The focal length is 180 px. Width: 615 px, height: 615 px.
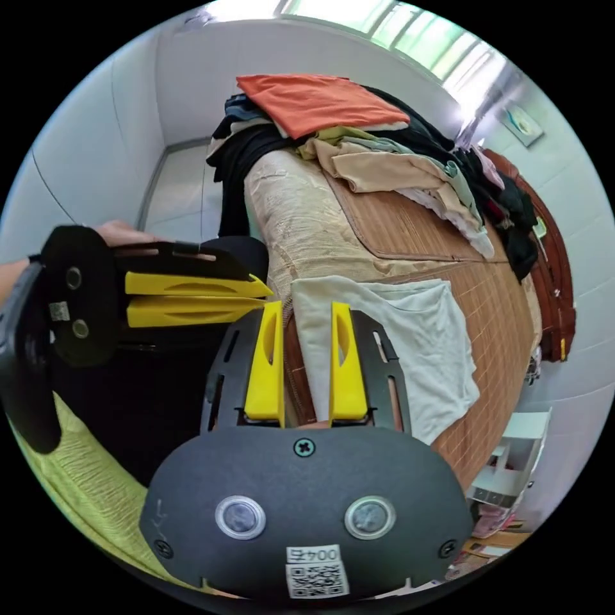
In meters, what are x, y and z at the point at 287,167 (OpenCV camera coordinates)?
(-0.043, -0.292, 0.290)

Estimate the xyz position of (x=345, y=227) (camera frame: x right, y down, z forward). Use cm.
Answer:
(6.6, -15.4, 30.0)

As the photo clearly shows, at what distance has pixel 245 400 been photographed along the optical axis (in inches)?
2.53

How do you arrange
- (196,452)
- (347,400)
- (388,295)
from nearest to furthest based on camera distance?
(196,452) < (347,400) < (388,295)

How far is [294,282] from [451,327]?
37.2 centimetres

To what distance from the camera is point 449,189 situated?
38.9 cm

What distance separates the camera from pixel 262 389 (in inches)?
2.69

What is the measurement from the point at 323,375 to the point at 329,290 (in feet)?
0.338

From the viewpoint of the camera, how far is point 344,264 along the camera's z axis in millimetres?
266

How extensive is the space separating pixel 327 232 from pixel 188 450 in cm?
29.3

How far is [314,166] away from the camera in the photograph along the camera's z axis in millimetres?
344

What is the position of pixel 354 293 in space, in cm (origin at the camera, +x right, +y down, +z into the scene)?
(6.0, -2.6, 23.2)

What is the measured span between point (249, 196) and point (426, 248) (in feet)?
1.482

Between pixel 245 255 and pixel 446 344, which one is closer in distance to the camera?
pixel 245 255

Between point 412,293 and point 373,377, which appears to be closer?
point 373,377

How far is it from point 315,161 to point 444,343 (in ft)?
1.720

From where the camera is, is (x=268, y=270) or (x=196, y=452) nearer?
(x=196, y=452)

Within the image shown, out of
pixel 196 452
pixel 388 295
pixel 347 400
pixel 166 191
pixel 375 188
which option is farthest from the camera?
pixel 166 191

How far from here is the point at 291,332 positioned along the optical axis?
0.217 meters

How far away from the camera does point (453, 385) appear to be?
1.031 feet

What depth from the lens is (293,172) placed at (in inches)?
11.37

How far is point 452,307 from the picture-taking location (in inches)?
13.34
